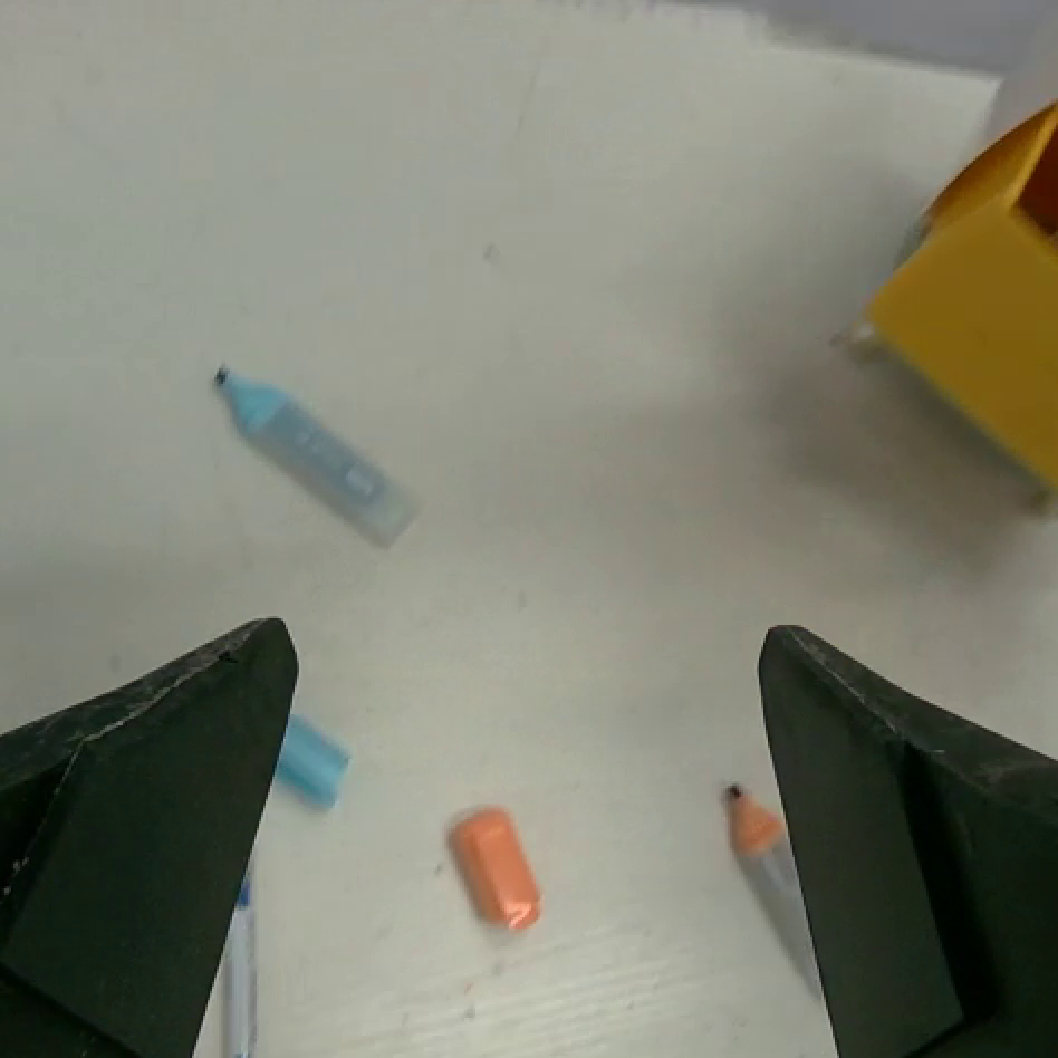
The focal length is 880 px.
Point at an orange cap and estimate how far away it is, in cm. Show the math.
Location: (496, 867)
Edge pixels: (471, 810), (517, 928)
Size in pixels = √((517 − 471)² + (928 − 810)²) = 127 px
Physical size ≈ 4.8 cm
Distance = focal length × physical size / size in pixels = 880 × 4.8 / 127 = 33.3 cm
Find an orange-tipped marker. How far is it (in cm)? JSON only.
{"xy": [757, 831], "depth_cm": 39.0}
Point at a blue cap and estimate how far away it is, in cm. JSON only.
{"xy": [311, 760], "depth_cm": 32.8}
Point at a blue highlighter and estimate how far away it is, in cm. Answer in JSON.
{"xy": [315, 458], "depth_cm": 37.0}
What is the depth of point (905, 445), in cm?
50.1
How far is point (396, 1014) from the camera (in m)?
0.33
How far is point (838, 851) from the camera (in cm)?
11.0
